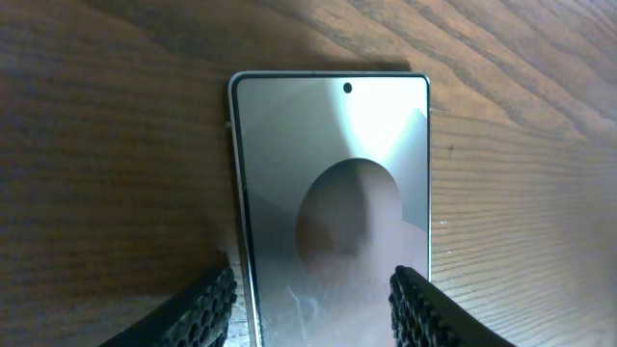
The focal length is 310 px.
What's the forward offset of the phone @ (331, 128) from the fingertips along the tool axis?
1.1 inches
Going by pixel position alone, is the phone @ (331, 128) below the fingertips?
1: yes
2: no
2
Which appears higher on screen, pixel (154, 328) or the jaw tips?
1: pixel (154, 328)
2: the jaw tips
2
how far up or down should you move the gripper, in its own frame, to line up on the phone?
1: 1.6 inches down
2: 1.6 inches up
2
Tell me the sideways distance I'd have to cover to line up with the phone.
0.3 inches to the right
